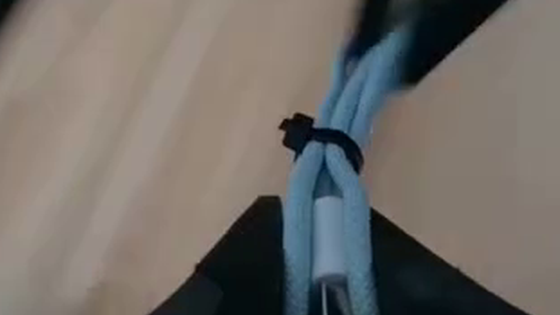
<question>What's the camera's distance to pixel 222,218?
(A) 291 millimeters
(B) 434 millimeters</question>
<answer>(A) 291 millimeters</answer>
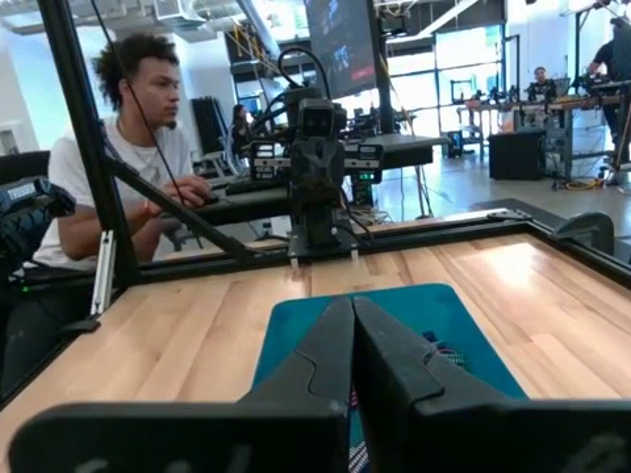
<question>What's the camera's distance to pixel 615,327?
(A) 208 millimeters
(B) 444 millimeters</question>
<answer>(B) 444 millimeters</answer>
